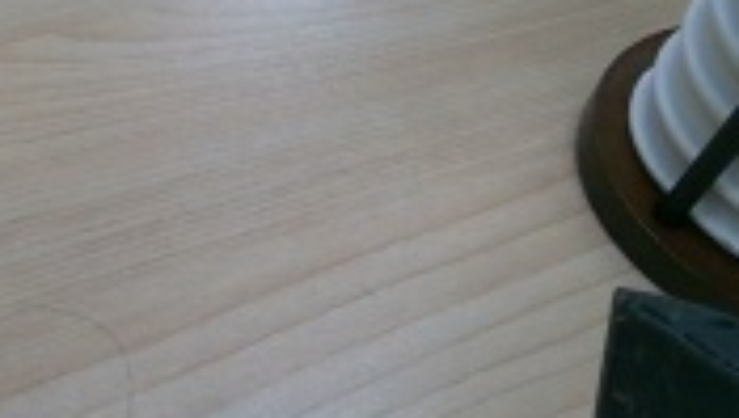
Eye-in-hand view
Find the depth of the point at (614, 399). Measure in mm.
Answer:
103
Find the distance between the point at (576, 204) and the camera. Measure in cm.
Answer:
25.9
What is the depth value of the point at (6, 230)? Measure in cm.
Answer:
21.3
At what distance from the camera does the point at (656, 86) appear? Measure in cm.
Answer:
25.4
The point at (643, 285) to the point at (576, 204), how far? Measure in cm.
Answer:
2.7
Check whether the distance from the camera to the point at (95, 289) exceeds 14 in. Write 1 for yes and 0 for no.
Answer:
0
